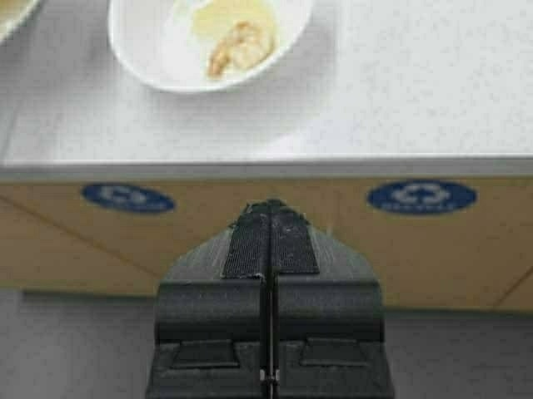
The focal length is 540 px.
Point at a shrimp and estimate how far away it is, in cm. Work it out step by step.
Location: (246, 45)
Edges: (215, 77), (263, 29)
Apparent size = sqrt((263 - 215)^2 + (77 - 29)^2) = 68 px
True size: about 5.2 cm
Distance from the camera = focal length * true size / apparent size = 540 * 5.2 / 68 = 41.3 cm
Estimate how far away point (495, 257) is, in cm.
65.1
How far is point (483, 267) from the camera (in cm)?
70.5
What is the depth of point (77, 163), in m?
0.42
